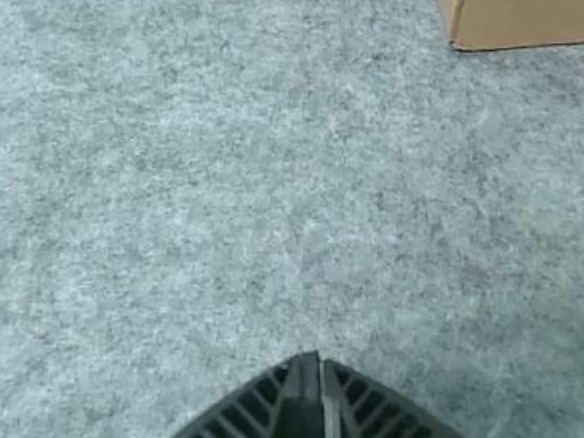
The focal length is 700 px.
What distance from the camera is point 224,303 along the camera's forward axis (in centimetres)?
19.8

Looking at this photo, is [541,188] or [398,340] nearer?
[398,340]

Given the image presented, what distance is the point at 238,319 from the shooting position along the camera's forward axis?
7.70 inches

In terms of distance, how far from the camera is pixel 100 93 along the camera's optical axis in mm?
240

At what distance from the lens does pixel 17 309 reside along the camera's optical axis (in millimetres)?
199

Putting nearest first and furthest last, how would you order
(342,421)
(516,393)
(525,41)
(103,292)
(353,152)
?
(342,421) → (516,393) → (103,292) → (353,152) → (525,41)

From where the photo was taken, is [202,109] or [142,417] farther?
[202,109]

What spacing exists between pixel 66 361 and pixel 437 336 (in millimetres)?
100

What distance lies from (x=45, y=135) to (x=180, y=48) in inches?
2.15

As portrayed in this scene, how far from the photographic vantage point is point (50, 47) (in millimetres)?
252

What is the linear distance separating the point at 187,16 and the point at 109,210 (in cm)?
8.4

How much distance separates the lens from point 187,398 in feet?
0.604

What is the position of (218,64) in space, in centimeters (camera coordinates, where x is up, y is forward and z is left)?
(5.3, 24.7, 2.5)

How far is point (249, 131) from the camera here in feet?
0.759

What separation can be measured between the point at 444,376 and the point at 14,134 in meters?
0.152

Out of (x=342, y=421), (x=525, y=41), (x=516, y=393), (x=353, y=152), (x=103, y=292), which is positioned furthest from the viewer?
(x=525, y=41)

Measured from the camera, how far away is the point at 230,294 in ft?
0.655

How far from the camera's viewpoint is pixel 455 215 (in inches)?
8.35

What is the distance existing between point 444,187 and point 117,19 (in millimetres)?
131

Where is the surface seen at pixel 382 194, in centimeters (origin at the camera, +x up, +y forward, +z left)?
(0.8, 21.7, -2.8)

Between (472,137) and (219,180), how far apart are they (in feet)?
0.274

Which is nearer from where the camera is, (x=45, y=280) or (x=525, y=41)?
(x=45, y=280)

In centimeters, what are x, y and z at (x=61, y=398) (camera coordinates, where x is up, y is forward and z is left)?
(-4.6, 18.5, 5.9)
